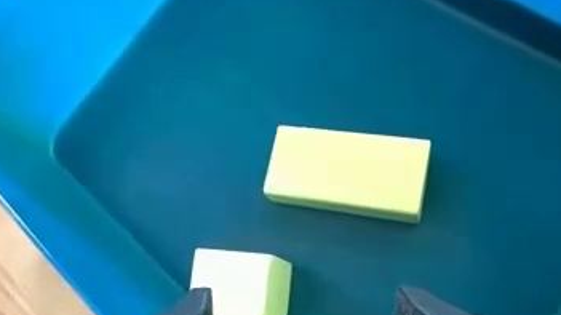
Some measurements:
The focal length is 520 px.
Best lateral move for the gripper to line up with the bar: right.
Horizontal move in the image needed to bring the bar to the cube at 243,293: left.
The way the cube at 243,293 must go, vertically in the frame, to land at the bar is up.
